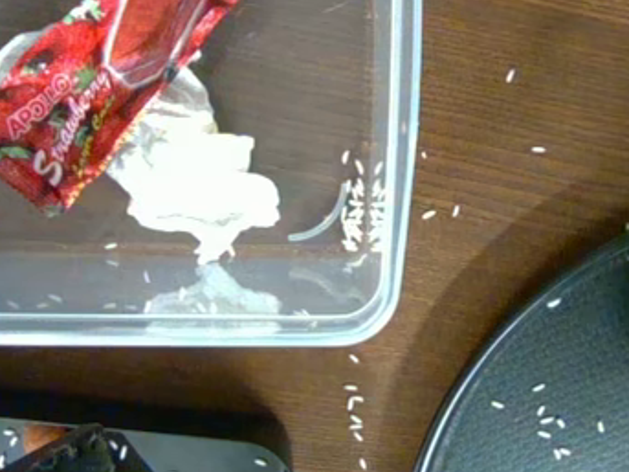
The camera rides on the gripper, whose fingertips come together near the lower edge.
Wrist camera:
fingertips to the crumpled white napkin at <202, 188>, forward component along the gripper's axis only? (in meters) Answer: 0.173
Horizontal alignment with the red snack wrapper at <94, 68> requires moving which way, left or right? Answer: left
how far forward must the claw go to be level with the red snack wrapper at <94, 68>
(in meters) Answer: 0.176
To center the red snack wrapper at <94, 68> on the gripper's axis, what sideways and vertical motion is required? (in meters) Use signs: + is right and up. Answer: -0.126, 0.030
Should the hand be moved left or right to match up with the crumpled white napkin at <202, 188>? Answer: left
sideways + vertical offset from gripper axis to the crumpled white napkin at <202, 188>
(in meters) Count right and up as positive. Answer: -0.089, -0.020
